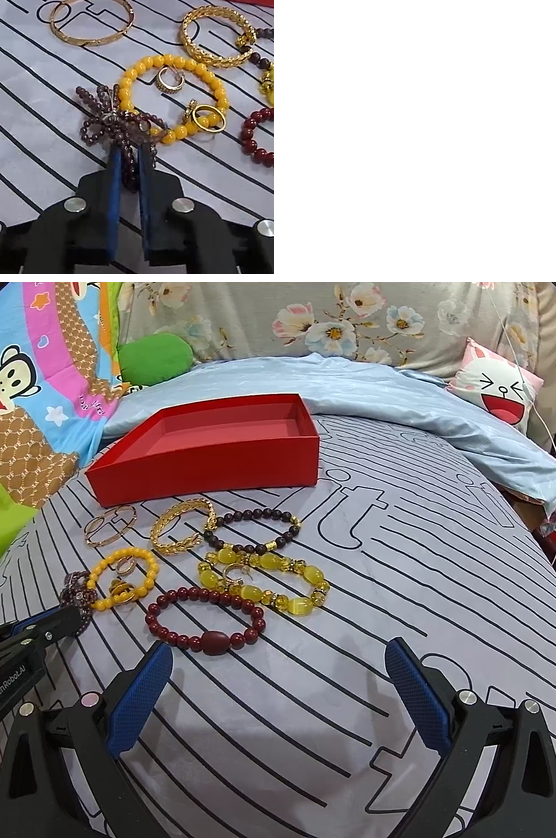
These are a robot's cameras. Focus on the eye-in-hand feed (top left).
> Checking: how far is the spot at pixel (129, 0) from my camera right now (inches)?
7.8
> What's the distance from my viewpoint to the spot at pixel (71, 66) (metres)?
0.159
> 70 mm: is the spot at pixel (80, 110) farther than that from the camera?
yes
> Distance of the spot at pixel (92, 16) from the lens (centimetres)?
18.2
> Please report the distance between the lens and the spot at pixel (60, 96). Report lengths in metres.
0.148
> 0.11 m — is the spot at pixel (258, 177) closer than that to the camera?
no
